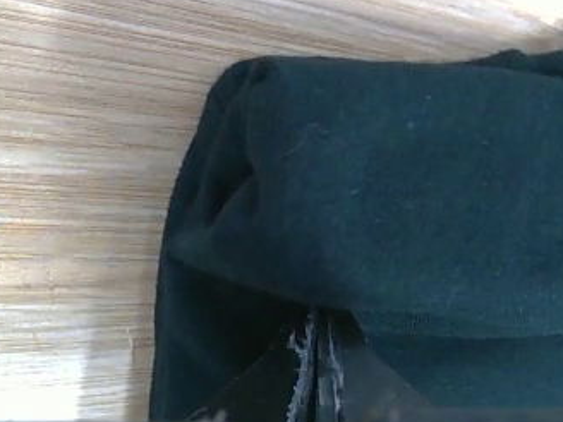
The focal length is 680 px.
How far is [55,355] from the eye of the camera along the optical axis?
139 millimetres

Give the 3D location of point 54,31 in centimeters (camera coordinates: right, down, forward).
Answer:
(-3.8, -3.0, 11.7)

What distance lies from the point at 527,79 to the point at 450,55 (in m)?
0.019

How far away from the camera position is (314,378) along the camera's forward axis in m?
0.100

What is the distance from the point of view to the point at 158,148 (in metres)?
0.132

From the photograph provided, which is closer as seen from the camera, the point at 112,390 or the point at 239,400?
the point at 239,400

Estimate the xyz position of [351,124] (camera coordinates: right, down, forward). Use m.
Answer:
(0.013, -0.016, 0.125)

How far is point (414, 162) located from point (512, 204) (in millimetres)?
26

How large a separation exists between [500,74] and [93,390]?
0.110m

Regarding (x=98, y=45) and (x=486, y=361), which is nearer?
(x=98, y=45)

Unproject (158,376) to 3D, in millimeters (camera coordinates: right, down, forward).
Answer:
(-26, 35, 145)

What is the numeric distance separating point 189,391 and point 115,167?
0.050 metres

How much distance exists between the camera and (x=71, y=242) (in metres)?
0.131

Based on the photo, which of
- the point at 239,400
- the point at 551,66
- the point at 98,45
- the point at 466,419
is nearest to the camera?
the point at 466,419

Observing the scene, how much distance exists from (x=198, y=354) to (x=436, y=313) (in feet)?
0.167

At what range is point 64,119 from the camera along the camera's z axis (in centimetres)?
12.2

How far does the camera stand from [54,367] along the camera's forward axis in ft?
0.458

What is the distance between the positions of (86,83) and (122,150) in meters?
0.014

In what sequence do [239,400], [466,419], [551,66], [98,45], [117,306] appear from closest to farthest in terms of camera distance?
[466,419]
[239,400]
[98,45]
[117,306]
[551,66]

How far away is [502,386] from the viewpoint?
17.8cm

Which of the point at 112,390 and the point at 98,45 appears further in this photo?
the point at 112,390

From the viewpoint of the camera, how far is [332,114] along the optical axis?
12.3 centimetres

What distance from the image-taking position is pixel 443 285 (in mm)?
135
